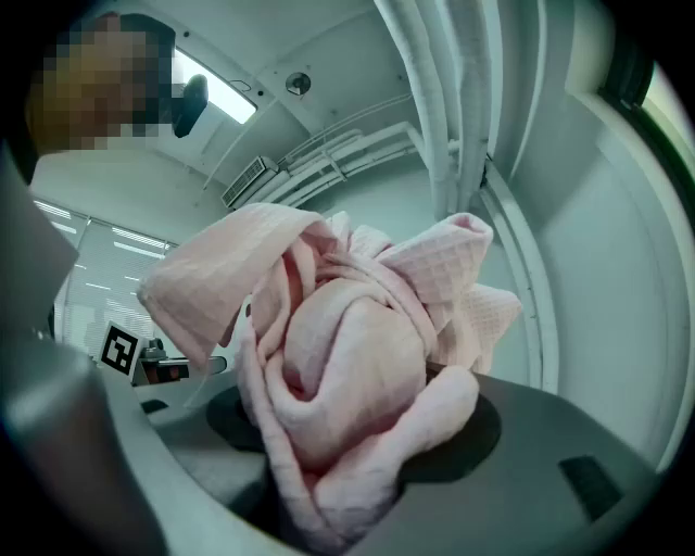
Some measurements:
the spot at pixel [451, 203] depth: 1.138 meters
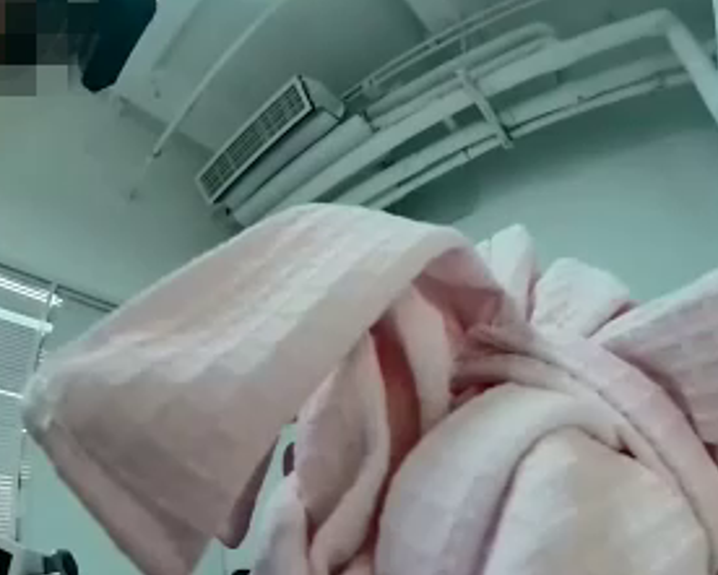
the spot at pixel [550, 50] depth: 1.393 meters
